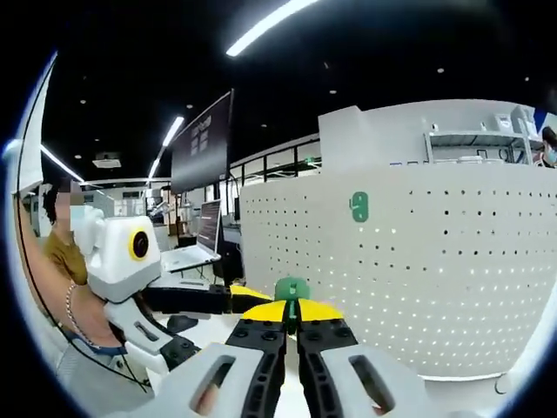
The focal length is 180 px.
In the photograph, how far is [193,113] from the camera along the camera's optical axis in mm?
2559

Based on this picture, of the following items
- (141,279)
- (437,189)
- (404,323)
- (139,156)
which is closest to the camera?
(141,279)

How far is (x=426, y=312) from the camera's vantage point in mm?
186

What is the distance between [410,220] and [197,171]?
76.2 centimetres

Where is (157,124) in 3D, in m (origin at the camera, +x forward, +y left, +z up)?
(2.536, 2.517, 1.706)

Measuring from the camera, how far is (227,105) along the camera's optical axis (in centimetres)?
56.9

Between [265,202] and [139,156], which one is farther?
[139,156]

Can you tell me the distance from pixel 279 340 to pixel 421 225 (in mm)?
229

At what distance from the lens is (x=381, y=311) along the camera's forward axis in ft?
0.780

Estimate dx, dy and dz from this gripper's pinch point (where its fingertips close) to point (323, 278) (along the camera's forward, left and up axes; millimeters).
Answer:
(185, -50, -59)

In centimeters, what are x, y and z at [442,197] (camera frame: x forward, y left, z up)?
(17.5, -19.7, 2.2)

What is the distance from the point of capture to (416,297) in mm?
200

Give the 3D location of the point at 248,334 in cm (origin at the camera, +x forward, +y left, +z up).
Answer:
(6.3, 1.7, -5.0)

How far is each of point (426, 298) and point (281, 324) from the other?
0.794ft

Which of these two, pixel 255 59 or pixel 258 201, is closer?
pixel 258 201

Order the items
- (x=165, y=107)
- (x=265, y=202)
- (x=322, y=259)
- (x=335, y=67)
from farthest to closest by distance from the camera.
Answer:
(x=165, y=107) > (x=335, y=67) > (x=265, y=202) > (x=322, y=259)

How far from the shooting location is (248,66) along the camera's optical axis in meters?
1.760

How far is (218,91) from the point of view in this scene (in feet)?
7.107

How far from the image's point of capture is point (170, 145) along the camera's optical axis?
3.301 m

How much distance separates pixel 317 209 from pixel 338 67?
2.480 m

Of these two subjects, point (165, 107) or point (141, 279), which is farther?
point (165, 107)

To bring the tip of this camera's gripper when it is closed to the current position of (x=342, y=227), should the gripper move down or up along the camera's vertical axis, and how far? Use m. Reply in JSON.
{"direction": "up", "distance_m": 0.034}

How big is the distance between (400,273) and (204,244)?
84.5 cm

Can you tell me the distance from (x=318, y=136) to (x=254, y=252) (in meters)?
3.633

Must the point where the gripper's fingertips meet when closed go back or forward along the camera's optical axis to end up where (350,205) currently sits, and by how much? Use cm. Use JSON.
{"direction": "forward", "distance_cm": 14.2}

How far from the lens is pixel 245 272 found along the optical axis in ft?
1.588

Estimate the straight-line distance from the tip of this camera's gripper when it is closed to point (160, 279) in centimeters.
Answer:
14.4
